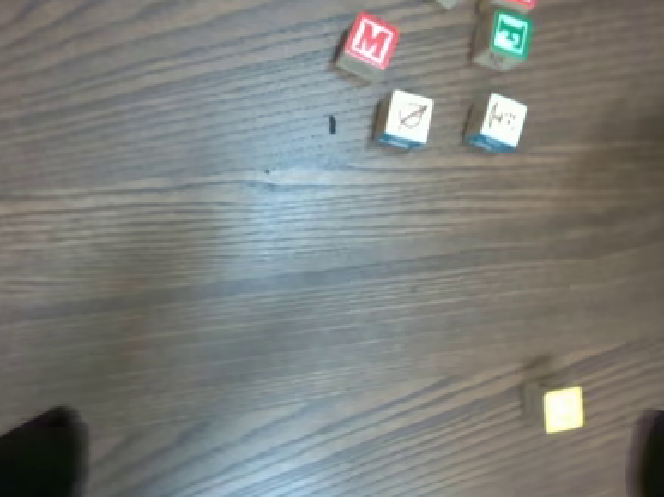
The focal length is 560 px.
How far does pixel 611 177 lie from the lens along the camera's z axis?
1.443 feet

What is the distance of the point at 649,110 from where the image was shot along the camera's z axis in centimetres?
44.6

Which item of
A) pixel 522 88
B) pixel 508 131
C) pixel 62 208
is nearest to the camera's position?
pixel 62 208

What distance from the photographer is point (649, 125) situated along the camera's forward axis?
0.446 m

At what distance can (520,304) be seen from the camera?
42.5cm

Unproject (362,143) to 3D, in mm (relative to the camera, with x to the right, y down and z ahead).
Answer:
(22, -75, 398)

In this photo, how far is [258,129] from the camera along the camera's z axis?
1.256ft

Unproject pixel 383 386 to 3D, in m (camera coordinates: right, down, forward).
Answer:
(0.038, 0.100, 0.404)

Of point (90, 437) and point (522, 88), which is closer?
point (90, 437)

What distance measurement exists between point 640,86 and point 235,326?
374mm

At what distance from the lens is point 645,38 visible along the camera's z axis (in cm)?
44.4

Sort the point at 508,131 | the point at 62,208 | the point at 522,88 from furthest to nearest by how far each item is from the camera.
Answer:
the point at 522,88
the point at 508,131
the point at 62,208

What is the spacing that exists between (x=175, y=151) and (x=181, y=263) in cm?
7.4

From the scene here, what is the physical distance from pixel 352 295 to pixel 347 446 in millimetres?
108

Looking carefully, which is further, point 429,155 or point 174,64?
point 429,155

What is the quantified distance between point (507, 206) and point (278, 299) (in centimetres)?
18.6

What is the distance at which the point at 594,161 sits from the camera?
1.432 ft

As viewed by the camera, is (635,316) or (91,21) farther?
(635,316)

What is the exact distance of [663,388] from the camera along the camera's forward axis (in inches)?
17.85

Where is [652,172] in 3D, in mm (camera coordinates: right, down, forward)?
(265, -63, 448)

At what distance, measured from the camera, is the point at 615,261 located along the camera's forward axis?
0.442 meters

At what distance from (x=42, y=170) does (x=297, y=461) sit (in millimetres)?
257

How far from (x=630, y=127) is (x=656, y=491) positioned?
0.423m
